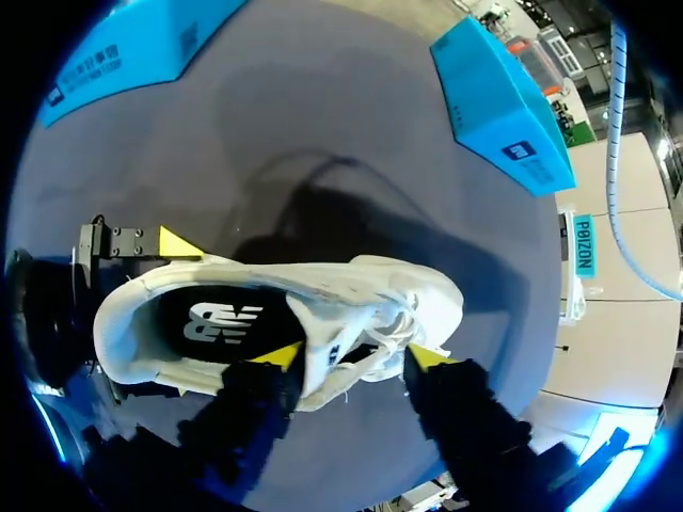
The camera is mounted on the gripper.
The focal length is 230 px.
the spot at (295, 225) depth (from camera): 196 millimetres.
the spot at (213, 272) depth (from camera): 116 millimetres.
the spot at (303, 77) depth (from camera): 198 millimetres.
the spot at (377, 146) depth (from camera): 236 millimetres.
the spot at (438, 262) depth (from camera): 268 millimetres.
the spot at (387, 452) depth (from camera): 232 millimetres.
